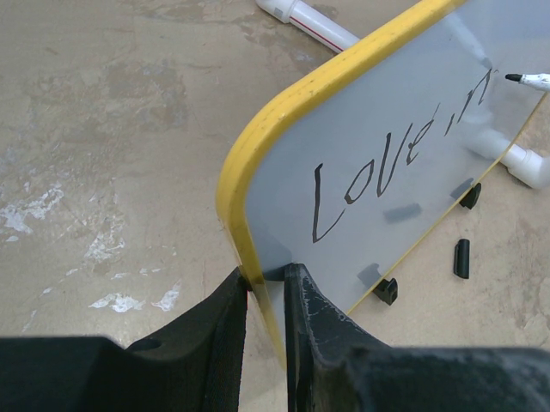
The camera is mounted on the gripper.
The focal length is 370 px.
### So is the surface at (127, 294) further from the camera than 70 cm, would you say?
nope

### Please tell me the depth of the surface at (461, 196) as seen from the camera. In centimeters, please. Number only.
38.2

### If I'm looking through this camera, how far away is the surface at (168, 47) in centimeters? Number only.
39.2

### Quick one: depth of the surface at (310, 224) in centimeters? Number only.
13.0

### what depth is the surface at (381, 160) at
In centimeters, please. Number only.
14.2

